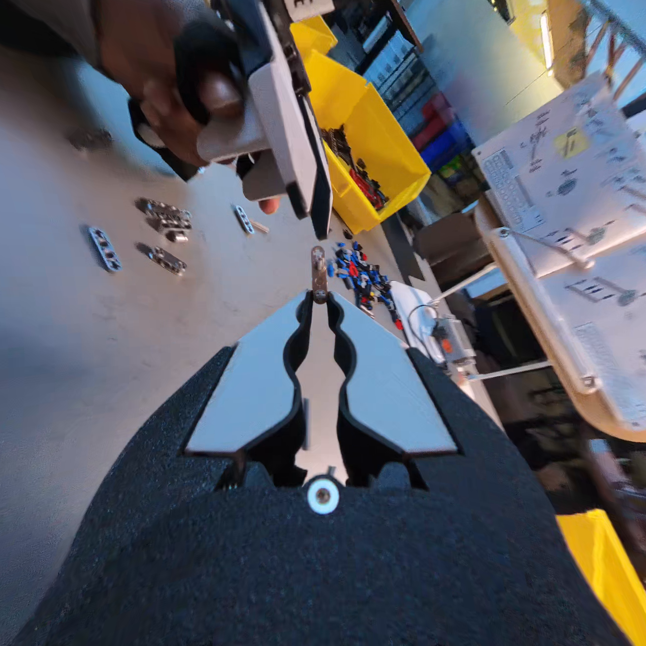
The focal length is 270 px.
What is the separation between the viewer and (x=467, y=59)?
378.3 centimetres

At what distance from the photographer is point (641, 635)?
308mm

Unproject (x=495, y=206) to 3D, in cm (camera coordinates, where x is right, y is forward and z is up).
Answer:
(22.0, 34.5, 14.8)

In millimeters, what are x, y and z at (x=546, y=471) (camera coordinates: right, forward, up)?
(1655, 2006, -1099)

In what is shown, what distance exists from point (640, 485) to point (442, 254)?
1991 mm

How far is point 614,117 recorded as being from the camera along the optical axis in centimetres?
28.6

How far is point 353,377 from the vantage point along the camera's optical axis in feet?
0.275

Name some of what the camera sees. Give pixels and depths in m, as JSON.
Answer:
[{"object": "small grey beam", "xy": [319, 276], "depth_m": 0.134}, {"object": "yellow bin", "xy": [377, 140], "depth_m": 0.569}, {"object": "white tray", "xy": [412, 307], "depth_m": 0.459}, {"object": "short axle", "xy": [317, 253], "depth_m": 0.137}]

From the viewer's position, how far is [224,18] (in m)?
0.154

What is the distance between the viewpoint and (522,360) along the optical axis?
2.038 meters

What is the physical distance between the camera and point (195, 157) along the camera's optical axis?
19.2cm

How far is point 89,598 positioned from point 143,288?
168 mm

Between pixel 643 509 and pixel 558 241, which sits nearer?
pixel 558 241

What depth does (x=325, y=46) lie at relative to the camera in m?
0.447

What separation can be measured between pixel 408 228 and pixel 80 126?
2.014 feet

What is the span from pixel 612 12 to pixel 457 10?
196.2 cm

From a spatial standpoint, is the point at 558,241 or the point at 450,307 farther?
the point at 450,307

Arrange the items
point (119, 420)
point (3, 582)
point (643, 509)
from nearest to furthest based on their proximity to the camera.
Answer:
1. point (3, 582)
2. point (119, 420)
3. point (643, 509)
